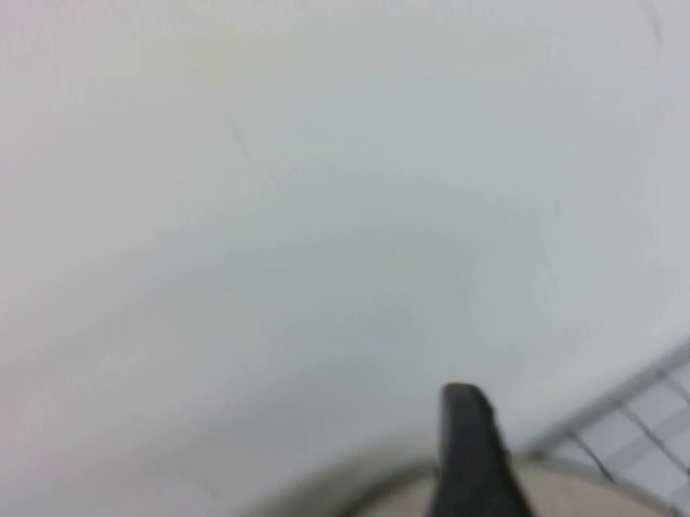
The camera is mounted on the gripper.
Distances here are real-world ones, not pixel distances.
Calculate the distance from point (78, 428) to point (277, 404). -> roughly 8.3 centimetres
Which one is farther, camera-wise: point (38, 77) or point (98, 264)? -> point (98, 264)
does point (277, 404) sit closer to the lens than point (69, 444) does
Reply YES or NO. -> NO
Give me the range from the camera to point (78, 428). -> roughly 23.5 centimetres
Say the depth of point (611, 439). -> roughly 48.2 centimetres
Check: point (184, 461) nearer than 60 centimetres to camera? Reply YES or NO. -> YES
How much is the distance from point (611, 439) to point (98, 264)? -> roughly 41.1 centimetres
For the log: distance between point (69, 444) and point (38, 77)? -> roughly 13.5 centimetres
